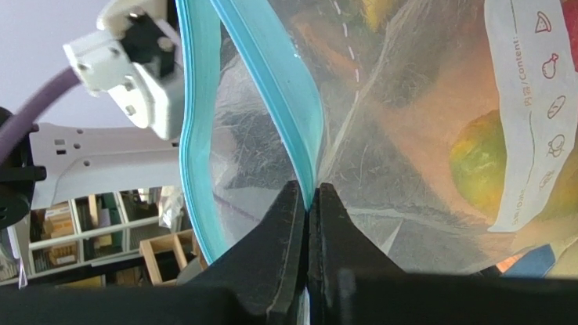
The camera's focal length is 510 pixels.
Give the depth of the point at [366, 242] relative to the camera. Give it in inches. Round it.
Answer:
Approximately 4 inches.
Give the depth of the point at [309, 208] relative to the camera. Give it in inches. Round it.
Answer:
Approximately 5 inches.
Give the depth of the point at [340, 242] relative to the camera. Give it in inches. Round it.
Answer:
Approximately 4 inches.
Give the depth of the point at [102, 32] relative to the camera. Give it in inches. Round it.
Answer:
Approximately 8 inches.
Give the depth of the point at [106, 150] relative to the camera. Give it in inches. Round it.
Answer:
Approximately 19 inches.
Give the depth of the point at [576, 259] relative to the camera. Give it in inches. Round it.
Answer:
Approximately 11 inches.
